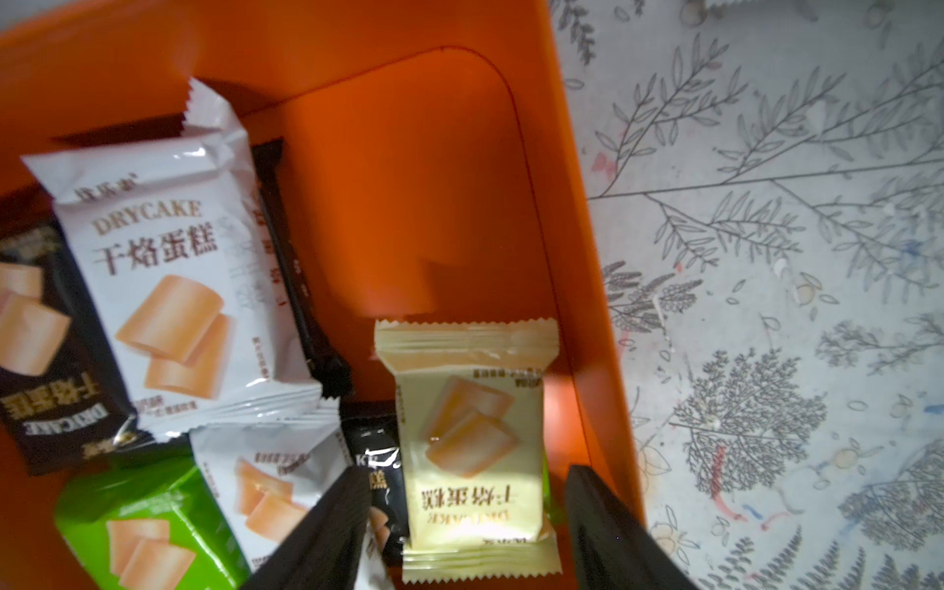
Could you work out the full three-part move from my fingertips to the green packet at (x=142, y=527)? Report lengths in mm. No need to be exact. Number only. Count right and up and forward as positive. (-107, -24, +1)
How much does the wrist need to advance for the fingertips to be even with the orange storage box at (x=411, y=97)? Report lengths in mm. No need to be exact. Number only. 60
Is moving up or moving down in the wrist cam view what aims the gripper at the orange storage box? up
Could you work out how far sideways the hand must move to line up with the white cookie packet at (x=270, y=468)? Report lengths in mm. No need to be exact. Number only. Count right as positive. -60
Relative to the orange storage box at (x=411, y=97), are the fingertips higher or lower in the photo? lower
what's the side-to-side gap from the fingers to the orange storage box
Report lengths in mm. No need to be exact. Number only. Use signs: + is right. -19
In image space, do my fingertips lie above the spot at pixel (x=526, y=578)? yes
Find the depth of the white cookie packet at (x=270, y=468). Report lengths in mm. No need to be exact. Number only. 99
